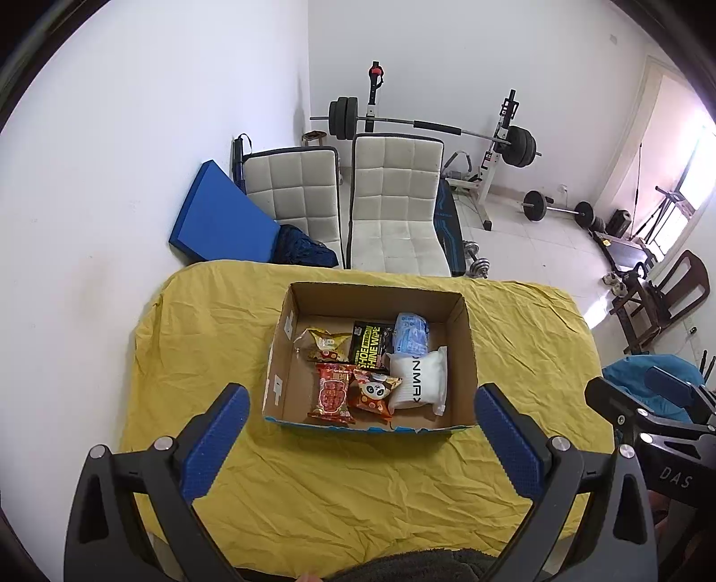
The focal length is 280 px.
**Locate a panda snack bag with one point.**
375,393

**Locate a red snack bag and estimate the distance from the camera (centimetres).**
332,394, 46.2 cm

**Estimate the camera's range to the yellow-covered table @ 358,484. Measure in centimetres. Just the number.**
40.0

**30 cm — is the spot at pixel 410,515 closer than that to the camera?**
No

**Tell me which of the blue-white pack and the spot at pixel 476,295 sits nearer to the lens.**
blue-white pack

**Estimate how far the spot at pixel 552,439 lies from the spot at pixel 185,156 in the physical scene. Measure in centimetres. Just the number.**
87.6

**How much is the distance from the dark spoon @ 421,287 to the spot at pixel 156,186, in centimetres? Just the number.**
Not found

